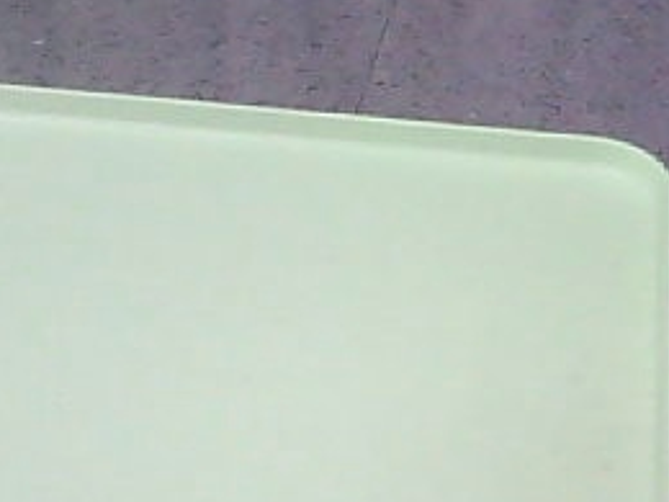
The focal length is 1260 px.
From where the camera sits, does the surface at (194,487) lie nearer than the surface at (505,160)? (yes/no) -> Yes.
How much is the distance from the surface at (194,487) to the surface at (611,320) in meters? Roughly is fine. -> 0.16 meters.
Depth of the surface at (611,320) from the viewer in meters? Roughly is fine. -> 0.44 meters.
